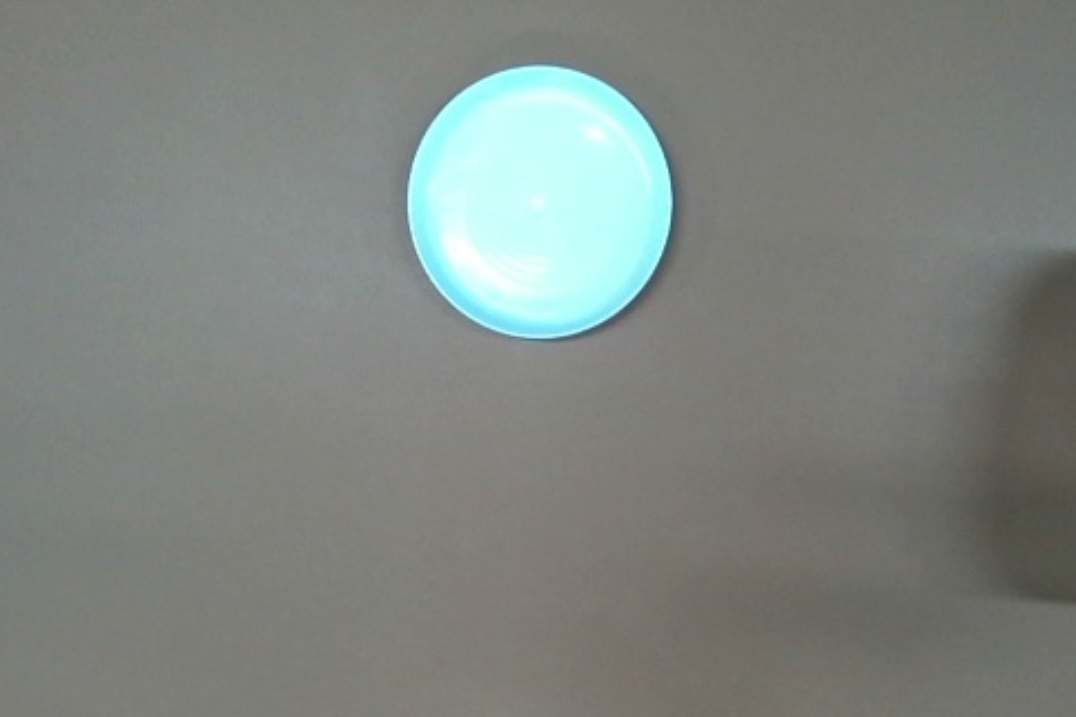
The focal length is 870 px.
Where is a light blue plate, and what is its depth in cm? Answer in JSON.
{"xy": [542, 188], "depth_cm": 61.3}
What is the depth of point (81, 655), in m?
0.682
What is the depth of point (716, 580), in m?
0.656
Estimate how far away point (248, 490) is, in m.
0.658
